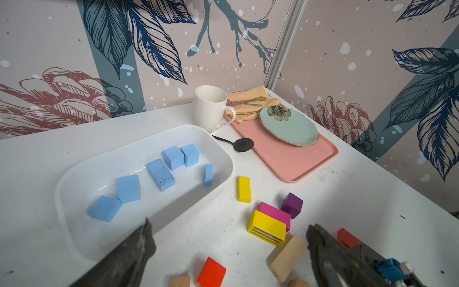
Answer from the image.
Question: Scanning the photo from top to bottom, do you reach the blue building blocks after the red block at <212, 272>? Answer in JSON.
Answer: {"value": "no"}

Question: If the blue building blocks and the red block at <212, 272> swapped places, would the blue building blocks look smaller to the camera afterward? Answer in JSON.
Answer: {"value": "no"}

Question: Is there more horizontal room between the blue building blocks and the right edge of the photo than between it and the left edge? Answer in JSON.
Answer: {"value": "yes"}

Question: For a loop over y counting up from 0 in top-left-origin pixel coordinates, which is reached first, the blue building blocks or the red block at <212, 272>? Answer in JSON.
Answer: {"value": "the blue building blocks"}

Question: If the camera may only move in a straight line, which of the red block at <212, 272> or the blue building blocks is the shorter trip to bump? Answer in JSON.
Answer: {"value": "the red block"}

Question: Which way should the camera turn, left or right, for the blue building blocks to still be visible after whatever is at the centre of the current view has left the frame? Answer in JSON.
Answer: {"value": "left"}

